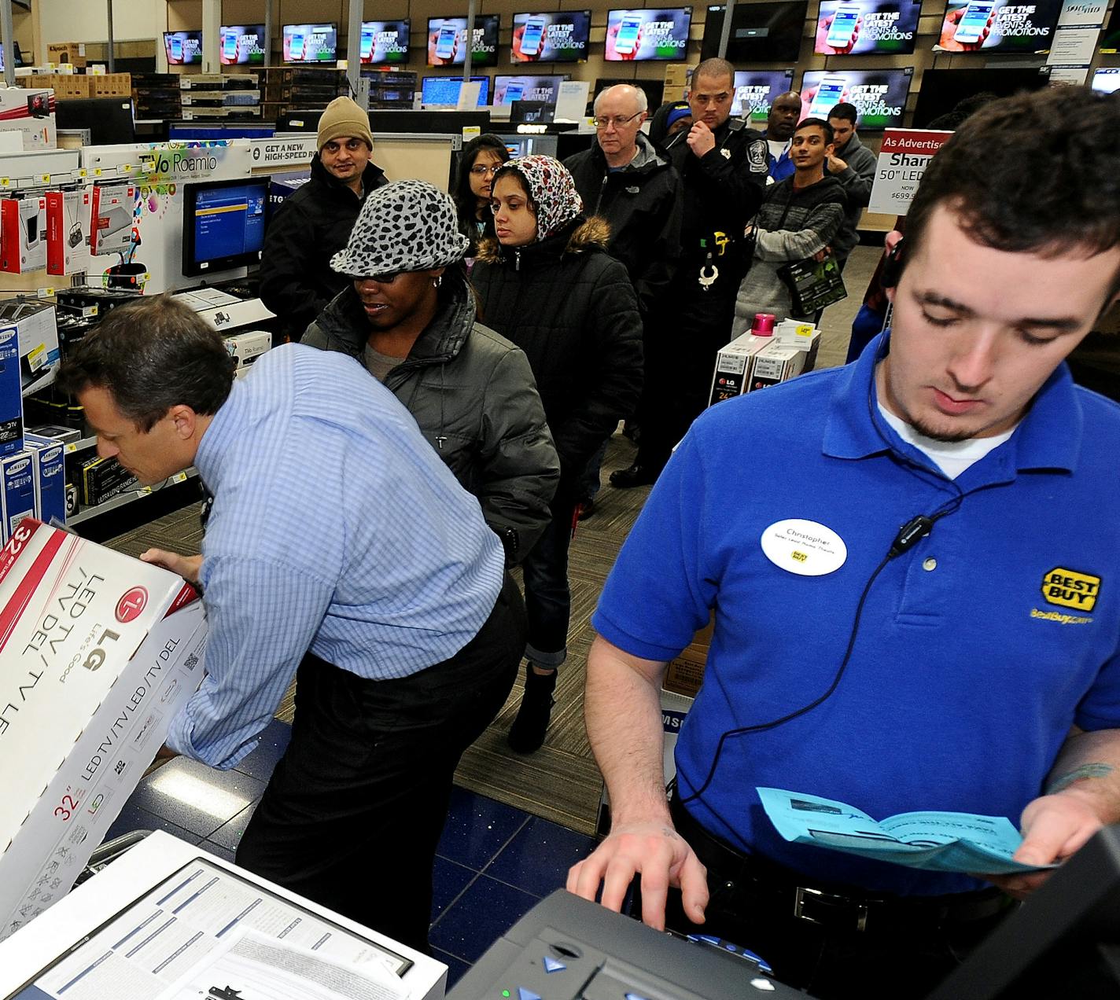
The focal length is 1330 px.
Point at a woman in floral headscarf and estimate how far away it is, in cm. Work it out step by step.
Location: (569, 371)
Endpoints: (538, 747), (556, 160)
Size in pixels = √((556 − 538)² + (747 − 160)²) = 587 px
Physical size ≈ 138.4 cm
Distance from the camera = focal length × physical size ÷ size in pixels = 1330 × 138.4 ÷ 587 = 313.6 cm
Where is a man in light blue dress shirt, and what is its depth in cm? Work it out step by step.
Location: (319, 597)
Endpoints: (185, 306), (422, 946)
Size in pixels = √((422 − 185)² + (946 − 306)²) = 682 px
Physical size ≈ 109.0 cm
Distance from the camera = focal length × physical size ÷ size in pixels = 1330 × 109.0 ÷ 682 = 212.6 cm
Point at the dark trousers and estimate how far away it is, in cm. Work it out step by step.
Location: (379, 776)
Endpoints: (301, 894), (510, 578)
Size in pixels = √((510 − 301)² + (894 − 578)²) = 379 px
Physical size ≈ 63.8 cm
Distance from the camera = focal length × physical size ÷ size in pixels = 1330 × 63.8 ÷ 379 = 223.9 cm
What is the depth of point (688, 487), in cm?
174.4
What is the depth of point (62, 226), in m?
3.977
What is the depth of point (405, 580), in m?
2.093
